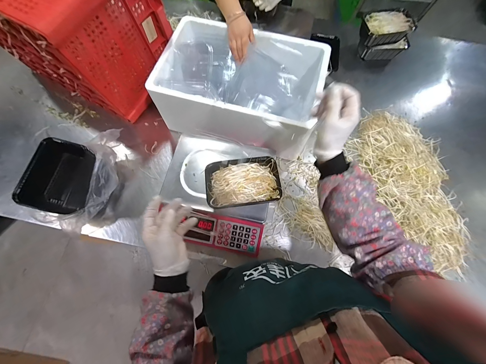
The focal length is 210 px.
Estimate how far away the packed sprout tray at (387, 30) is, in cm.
78.5
